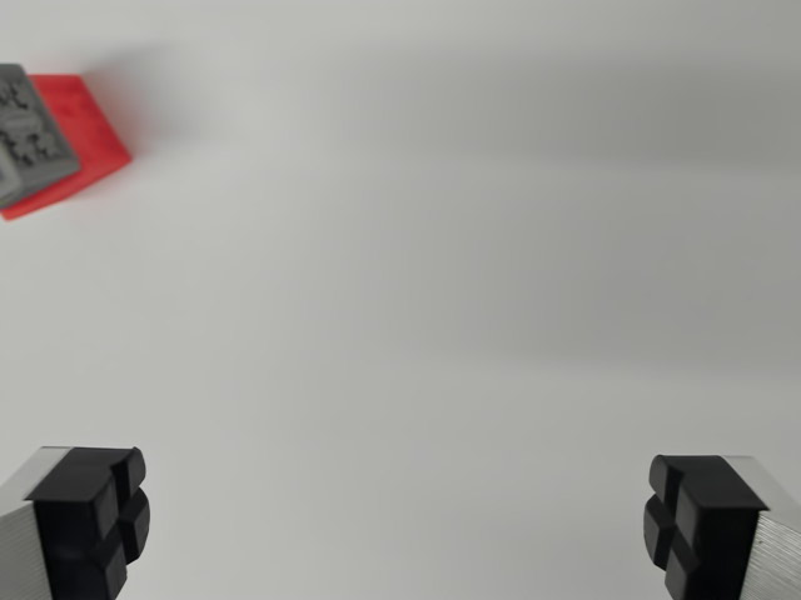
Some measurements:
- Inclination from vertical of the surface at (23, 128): 1 degree
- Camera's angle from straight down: 18 degrees
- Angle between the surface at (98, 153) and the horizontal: 88 degrees
